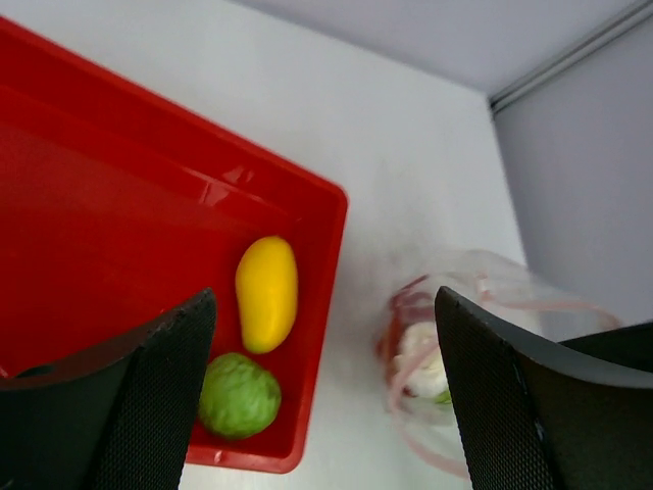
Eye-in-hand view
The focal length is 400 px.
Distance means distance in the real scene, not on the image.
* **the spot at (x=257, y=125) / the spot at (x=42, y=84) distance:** 23.0 cm
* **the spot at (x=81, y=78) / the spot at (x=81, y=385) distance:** 36.9 cm
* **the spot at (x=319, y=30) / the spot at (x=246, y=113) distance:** 23.3 cm
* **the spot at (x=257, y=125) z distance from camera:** 51.5 cm
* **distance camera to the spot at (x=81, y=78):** 34.5 cm
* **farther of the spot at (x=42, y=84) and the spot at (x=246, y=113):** the spot at (x=246, y=113)
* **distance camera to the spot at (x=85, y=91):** 35.7 cm
